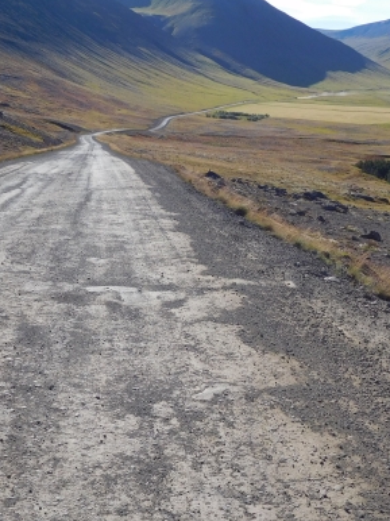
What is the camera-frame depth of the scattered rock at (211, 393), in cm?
627.3
